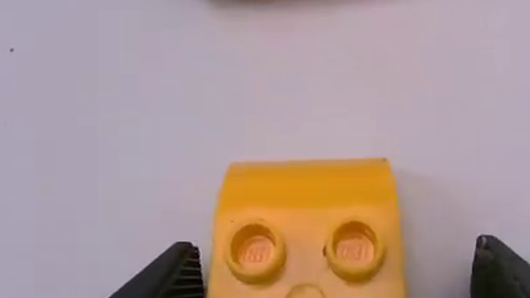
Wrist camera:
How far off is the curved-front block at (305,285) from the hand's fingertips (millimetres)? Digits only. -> 17
